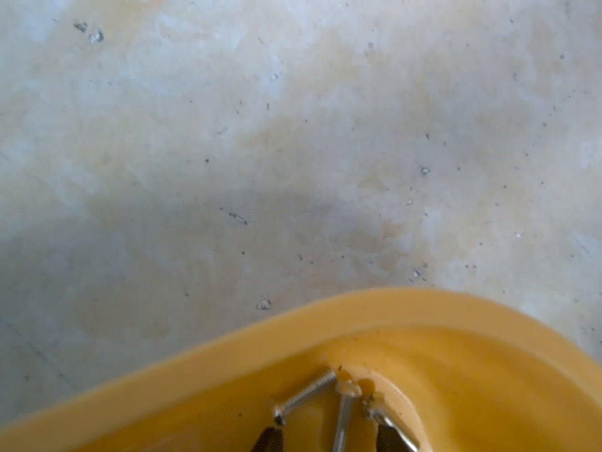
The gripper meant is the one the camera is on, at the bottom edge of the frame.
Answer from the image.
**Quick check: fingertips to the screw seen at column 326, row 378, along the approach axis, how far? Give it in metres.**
0.011 metres

